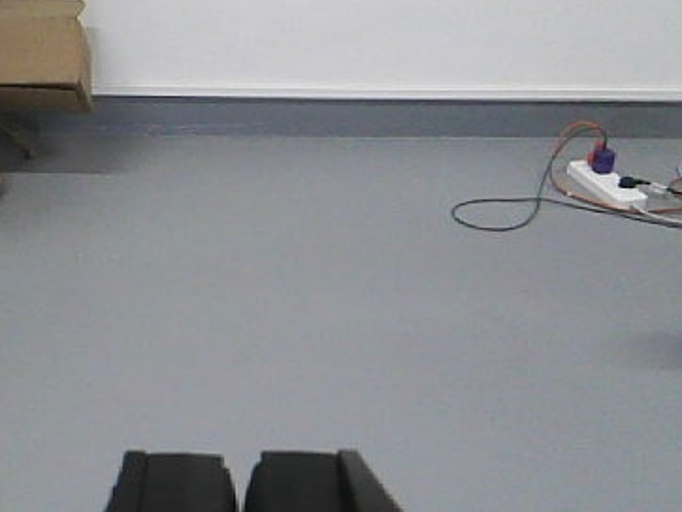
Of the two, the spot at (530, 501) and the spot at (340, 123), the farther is the spot at (340, 123).
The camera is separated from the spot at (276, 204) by 7 ft.
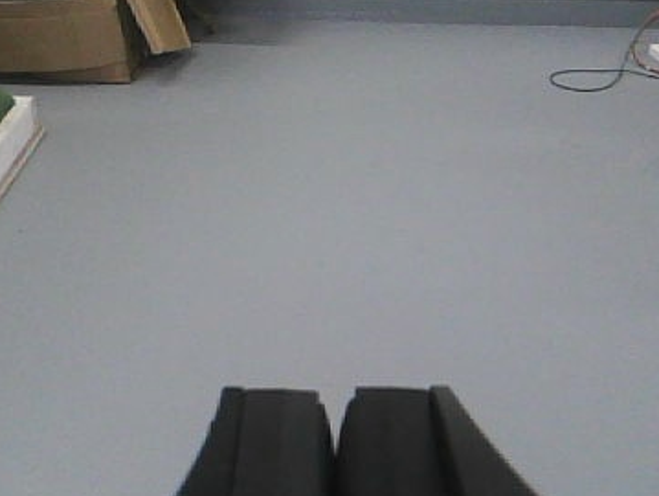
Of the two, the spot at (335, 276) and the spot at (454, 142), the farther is the spot at (454, 142).
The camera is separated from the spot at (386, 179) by 7 ft.
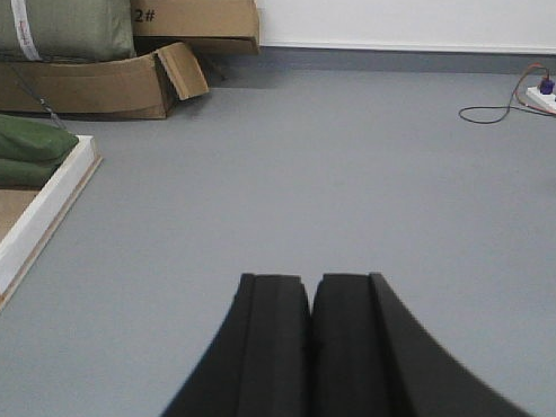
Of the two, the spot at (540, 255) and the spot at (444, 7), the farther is the spot at (444, 7).
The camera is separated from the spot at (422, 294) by 5 ft.
